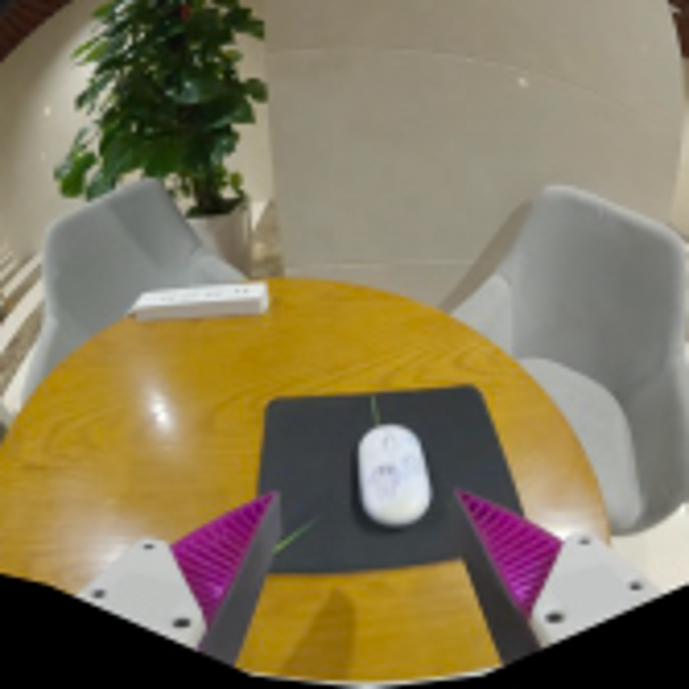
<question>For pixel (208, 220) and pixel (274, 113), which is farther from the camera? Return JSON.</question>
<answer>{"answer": "pixel (208, 220)"}</answer>
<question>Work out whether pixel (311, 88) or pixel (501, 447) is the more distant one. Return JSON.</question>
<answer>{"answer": "pixel (311, 88)"}</answer>
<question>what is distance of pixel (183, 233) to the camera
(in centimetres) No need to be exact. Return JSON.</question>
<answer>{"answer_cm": 104}</answer>
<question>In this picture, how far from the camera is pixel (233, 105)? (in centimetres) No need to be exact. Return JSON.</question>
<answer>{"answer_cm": 104}</answer>
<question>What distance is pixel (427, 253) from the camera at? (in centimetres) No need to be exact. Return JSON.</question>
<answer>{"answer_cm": 101}</answer>
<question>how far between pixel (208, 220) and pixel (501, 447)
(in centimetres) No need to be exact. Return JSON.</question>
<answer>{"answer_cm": 170}</answer>
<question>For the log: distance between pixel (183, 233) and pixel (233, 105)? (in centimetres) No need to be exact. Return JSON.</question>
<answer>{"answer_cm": 52}</answer>
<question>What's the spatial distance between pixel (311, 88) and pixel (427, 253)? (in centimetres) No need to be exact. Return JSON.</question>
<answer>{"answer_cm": 57}</answer>
